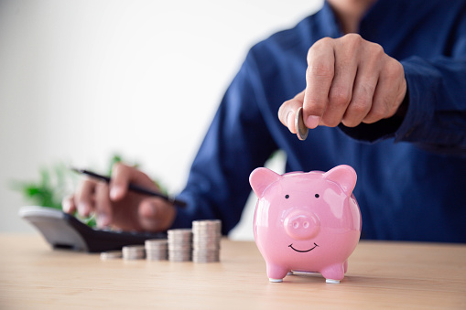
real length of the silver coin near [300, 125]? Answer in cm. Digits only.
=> 2.4
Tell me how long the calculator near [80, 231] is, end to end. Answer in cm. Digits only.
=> 15.7
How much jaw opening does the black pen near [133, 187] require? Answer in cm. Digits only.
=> 0.8
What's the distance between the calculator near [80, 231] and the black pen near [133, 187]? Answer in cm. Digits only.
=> 12.9
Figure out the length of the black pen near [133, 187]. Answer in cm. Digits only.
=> 14.4
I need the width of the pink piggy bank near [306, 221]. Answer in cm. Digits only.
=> 8.5
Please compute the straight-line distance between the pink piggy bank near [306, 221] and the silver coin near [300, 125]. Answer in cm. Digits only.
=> 7.6
